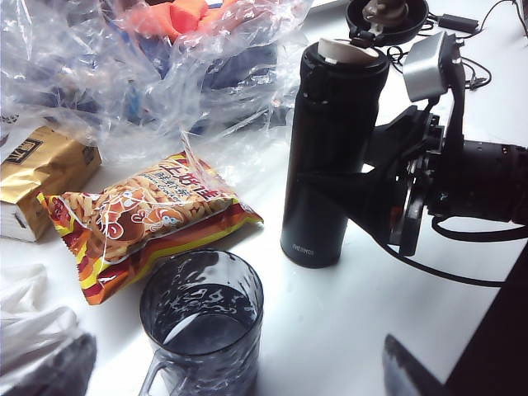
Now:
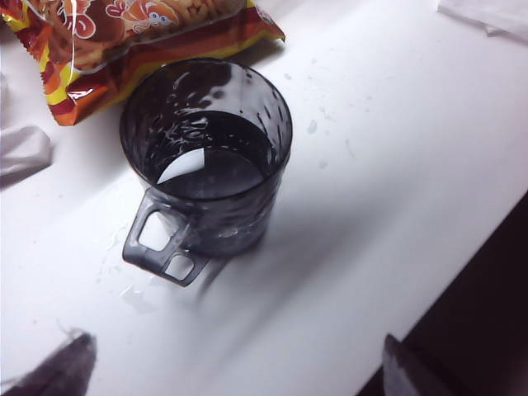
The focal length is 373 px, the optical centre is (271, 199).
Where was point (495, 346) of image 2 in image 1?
out of view
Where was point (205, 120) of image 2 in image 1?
[201, 291]
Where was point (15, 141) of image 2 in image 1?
[49, 320]
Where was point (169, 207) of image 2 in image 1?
[172, 363]
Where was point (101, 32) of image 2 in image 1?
[127, 233]
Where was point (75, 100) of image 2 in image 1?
[103, 284]
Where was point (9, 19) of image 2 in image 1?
[59, 228]
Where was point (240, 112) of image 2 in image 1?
[228, 283]
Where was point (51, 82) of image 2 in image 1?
[85, 271]
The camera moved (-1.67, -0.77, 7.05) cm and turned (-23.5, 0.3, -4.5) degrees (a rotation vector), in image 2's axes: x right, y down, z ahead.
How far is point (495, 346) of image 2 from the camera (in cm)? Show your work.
Match in image 1: out of view, so can't triangulate
Depth ≈ 23.4 cm
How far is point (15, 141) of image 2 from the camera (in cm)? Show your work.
Match in image 1: (49, 320)
Lens distortion: small
Without the rotation = (49, 320) rotated by (23.5, -0.3, 4.5) degrees = (52, 146)
Shift in x = 52 − 15 = 37 px
Pixels from centre = 52 − 271 = -219 px
Depth = (focal length × move right − pixels from centre × move ahead) ÷ shift = (373 × (-1.67) − (-219) × 7.05) ÷ 37 = (-622.91 − (-1543.95)) ÷ 37 = 921.04 ÷ 37 = 24.9 cm
